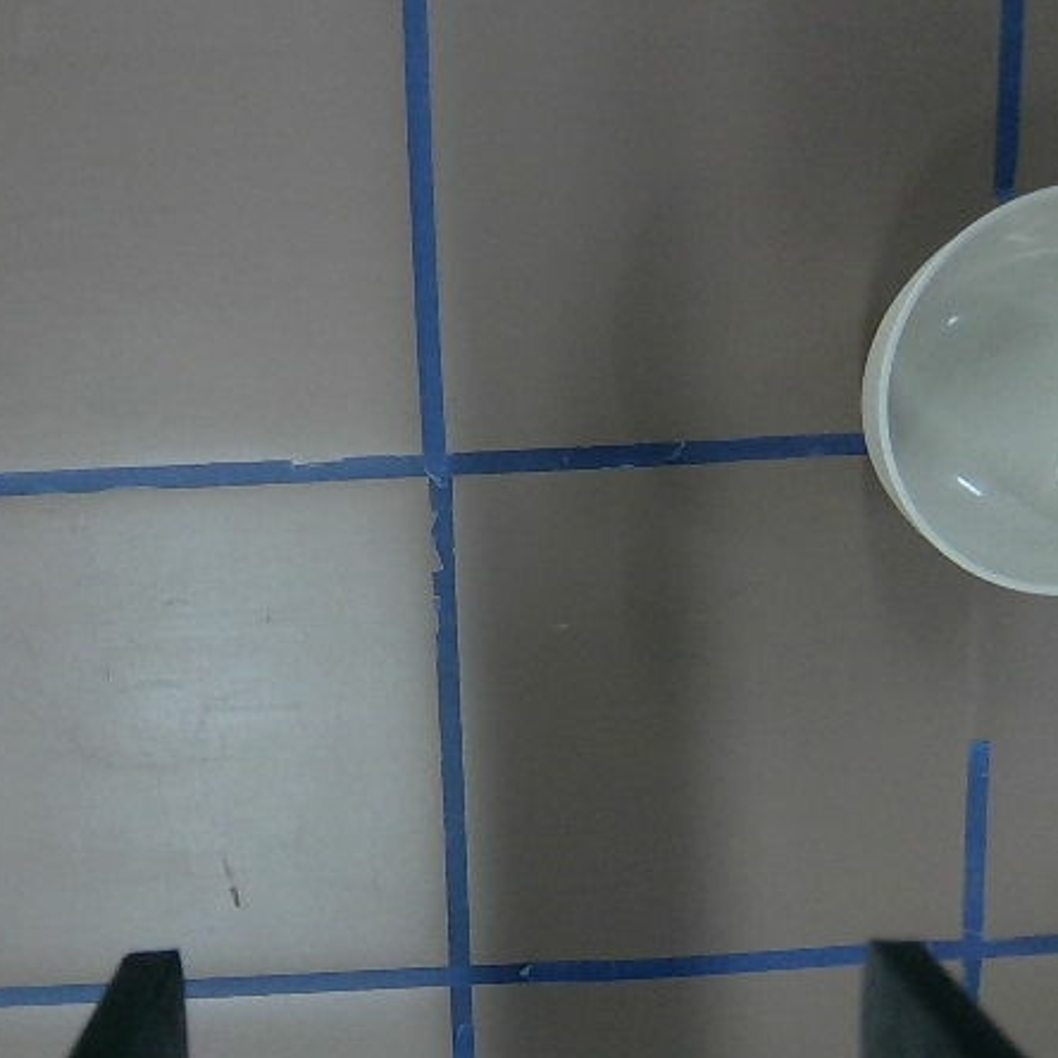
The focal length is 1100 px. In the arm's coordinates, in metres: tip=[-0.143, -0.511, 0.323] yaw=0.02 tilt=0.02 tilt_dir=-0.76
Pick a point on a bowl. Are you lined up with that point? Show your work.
Bowl: at (1025, 375)
Where the gripper would land: (451, 605)
Gap right in the picture ≈ 0.245 m
Gap up in the picture ≈ 0.095 m
Picture right, in the arm's axes = (cos(yaw), sin(yaw)) = (cos(0.02), sin(0.02)) = (1.000, 0.020)
Picture up, in the arm's axes = (-sin(yaw), cos(yaw)) = (-0.020, 1.000)
Move = gap right × picture right + gap up × picture up = 0.245 × (1.000, 0.020) + 0.095 × (-0.020, 1.000) = (0.243, 0.100) m
Goal = tip + move = (-0.143, -0.511) + (0.243, 0.100) = (0.100, -0.411) m
Distance to move = √(0.243² + 0.100²) = 0.263 m
Lined up (within 0.02 m)? 0.263 ≥ 0.02, so no
